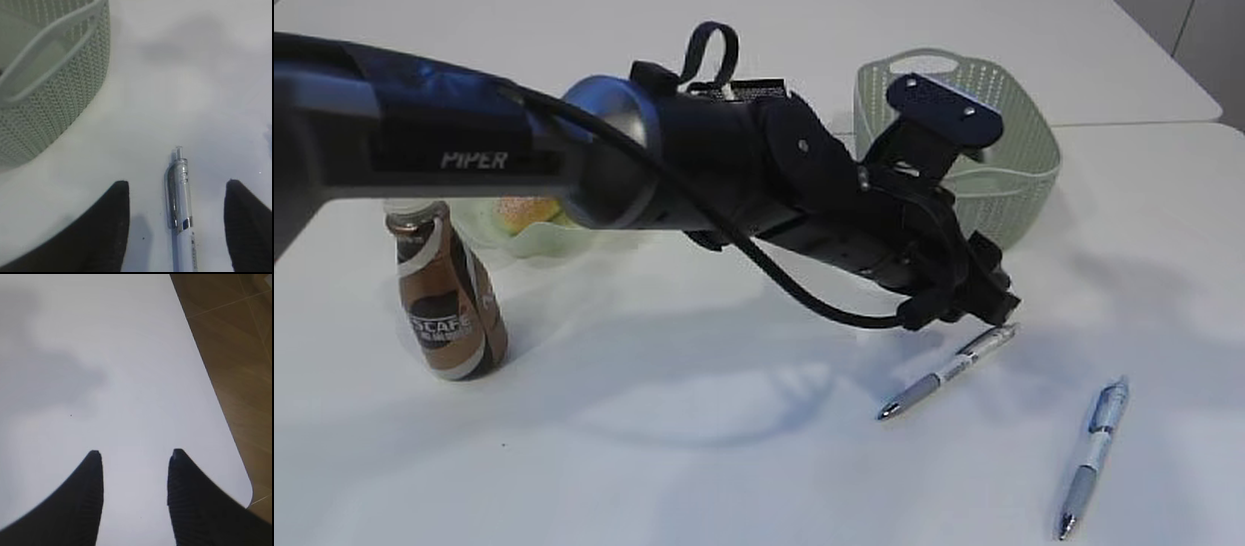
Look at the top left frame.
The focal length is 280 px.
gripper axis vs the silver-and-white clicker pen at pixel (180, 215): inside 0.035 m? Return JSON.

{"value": false}

